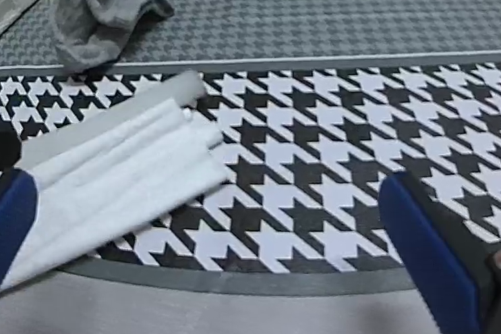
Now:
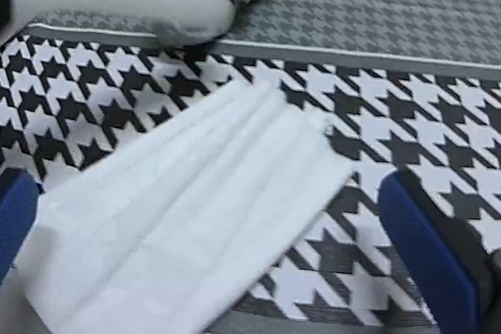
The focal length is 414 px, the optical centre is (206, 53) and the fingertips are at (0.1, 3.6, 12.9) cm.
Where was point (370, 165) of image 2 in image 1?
[223, 147]
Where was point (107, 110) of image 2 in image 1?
[25, 124]
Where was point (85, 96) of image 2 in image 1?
[10, 115]
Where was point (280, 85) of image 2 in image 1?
[156, 93]
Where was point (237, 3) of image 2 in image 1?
[124, 32]
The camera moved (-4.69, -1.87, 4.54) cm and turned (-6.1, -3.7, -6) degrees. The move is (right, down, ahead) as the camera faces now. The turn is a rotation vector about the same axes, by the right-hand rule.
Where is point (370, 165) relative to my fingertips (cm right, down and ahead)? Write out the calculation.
Match in image 1: (223, 147)
Lens distortion: too large to triangulate
Depth ≈ 14.5 cm
Right of the camera ≈ 6.3 cm
Down from the camera ≈ 4.3 cm
From the fingertips = (right, down, depth) - fingertips = (6.3, 4.3, 14.5) - (0.1, 3.6, 12.9) = (6.2, 0.7, 1.6) cm
Would the fingertips close on that exact spot? no
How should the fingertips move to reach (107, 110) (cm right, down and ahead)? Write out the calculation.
Match in image 1: (25, 124)
Lens distortion: too large to triangulate
Depth ≈ 18.2 cm
Right of the camera ≈ -4.5 cm
Down from the camera ≈ 2.6 cm
From the fingertips = (right, down, depth) - fingertips = (-4.5, 2.6, 18.2) - (0.1, 3.6, 12.9) = (-4.6, -1.0, 5.3) cm
Would the fingertips close on that exact spot? no
